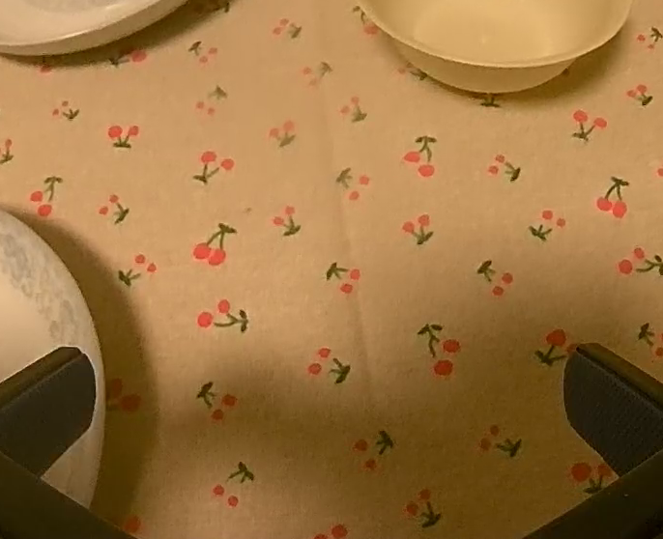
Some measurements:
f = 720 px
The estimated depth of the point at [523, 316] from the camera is two hundred thirty-seven millimetres.
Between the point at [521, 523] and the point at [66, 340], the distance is one hundred fifty-three millimetres.
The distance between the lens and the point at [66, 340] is two hundred twenty-three millimetres.
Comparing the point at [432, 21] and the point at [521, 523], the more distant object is the point at [432, 21].
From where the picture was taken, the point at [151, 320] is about two hundred forty-four millimetres away.
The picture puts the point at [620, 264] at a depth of two hundred forty-three millimetres.
